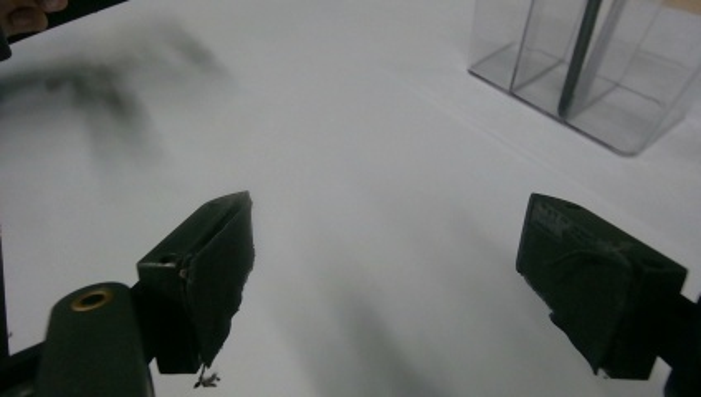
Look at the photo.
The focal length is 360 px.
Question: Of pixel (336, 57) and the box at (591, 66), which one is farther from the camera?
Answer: Pixel (336, 57).

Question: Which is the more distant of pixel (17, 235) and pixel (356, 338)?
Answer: Pixel (17, 235).

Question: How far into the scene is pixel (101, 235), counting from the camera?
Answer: 221 mm.

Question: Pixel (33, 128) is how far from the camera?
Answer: 306 mm.

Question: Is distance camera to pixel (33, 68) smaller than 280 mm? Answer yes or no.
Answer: No.

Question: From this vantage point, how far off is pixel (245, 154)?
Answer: 249 mm.

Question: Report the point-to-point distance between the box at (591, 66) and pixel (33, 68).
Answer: 501 mm.

